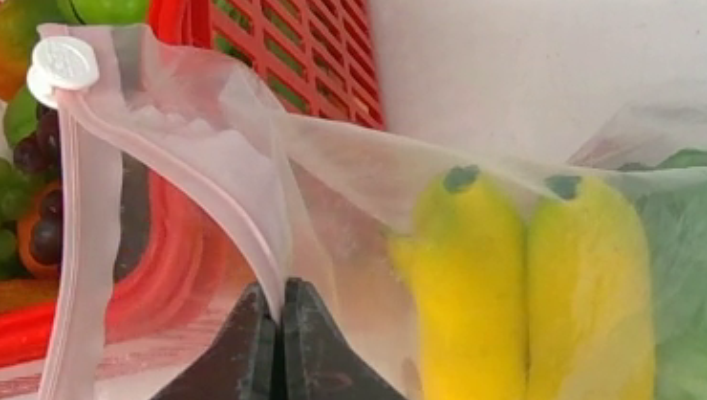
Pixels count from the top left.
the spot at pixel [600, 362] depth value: 272 millimetres
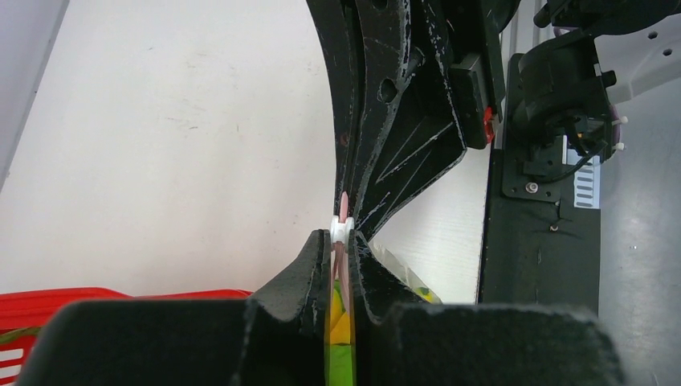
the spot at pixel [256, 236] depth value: 464 millimetres
